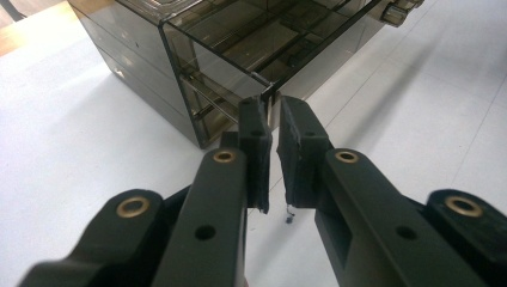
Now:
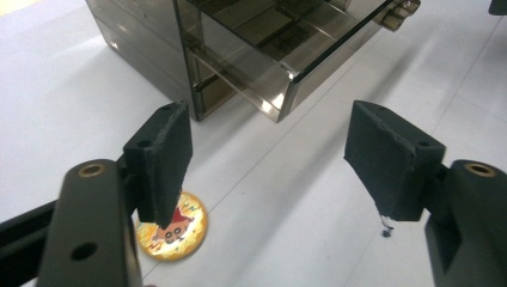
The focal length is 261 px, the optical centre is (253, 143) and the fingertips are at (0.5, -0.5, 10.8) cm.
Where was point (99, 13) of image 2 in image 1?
[100, 42]
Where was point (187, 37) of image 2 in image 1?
[180, 66]
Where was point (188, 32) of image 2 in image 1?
[183, 60]
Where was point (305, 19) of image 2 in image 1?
[312, 32]
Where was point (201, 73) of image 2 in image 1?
[201, 100]
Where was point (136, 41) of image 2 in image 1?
[135, 69]
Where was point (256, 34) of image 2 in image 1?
[260, 51]
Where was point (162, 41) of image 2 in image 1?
[156, 70]
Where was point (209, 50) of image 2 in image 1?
[206, 78]
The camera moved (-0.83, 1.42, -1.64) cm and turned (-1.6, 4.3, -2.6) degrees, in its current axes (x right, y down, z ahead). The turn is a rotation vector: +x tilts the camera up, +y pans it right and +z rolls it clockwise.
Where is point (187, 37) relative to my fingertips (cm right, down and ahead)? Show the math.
Same point in image 1: (180, 66)
Lens distortion: small
With the camera's turn undone = (180, 66) rotated by (1.6, -4.3, 2.6) degrees = (162, 52)
Shift in x = 162 − 187 = -25 px
Pixels from centre = 162 − 253 = -91 px
Depth = (focal length × move right − pixels from centre × move ahead) / shift = (261 × (-0.83) − (-91) × (-1.64)) / (-25) = (-216.63 − 149.24) / (-25) = -365.87 / (-25) = 14.6 cm
Right of the camera = (x − centre x) × depth / focal length = (187 − 253) × 14.6 / 261 = -3.7 cm
Down from the camera = (y − centre y) × depth / focal length = (37 − 143) × 14.6 / 261 = -5.9 cm
Offset = (right, down, depth) − fingertips = (-3.7, -5.9, 14.6) − (0.5, -0.5, 10.8) = (-4.2, -5.4, 3.8) cm
If I closed now, would that point be between the fingertips? no
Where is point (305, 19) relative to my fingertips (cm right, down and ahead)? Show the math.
Same point in image 1: (312, 32)
Lens distortion: small
With the camera's turn undone = (312, 32) rotated by (1.6, -4.3, 2.6) degrees = (297, 27)
Shift in x = 297 − 305 = -8 px, too small to triangulate
Depth by eye ≈ 24.2 cm
Right of the camera = (x − centre x) × depth / focal length = (305 − 253) × 24.2 / 261 = 4.8 cm
Down from the camera = (y − centre y) × depth / focal length = (19 − 143) × 24.2 / 261 = -11.5 cm
Offset = (right, down, depth) − fingertips = (4.8, -11.5, 24.2) − (0.5, -0.5, 10.8) = (4.3, -11.0, 13.4) cm
If I closed now, would that point be between the fingertips? no
